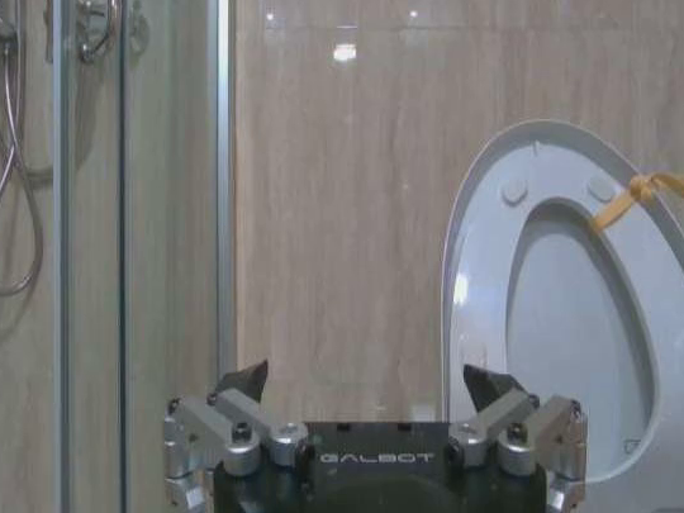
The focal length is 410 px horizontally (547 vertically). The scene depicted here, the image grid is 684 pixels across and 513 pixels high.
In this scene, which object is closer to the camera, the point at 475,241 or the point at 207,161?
the point at 475,241

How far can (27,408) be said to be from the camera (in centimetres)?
87.4

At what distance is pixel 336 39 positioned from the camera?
905 millimetres

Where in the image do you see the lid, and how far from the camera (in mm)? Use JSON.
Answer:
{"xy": [575, 304], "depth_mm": 631}

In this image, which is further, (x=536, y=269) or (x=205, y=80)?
(x=205, y=80)

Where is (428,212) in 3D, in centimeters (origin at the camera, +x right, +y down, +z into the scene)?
(18.7, -7.3, 89.2)

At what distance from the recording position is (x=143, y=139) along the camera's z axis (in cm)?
57.4

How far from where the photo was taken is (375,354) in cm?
88.0

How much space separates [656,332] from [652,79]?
1.782ft

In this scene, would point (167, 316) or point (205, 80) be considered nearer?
point (167, 316)

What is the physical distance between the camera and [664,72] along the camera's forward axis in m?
0.871

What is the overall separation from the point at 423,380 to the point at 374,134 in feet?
1.366

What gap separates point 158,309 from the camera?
63.7cm

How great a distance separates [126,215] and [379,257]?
0.517 metres

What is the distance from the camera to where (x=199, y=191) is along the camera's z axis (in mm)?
801

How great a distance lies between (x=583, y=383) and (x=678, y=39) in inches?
26.81

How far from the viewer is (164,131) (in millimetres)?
649

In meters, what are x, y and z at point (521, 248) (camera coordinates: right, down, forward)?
(0.278, -0.009, 0.632)
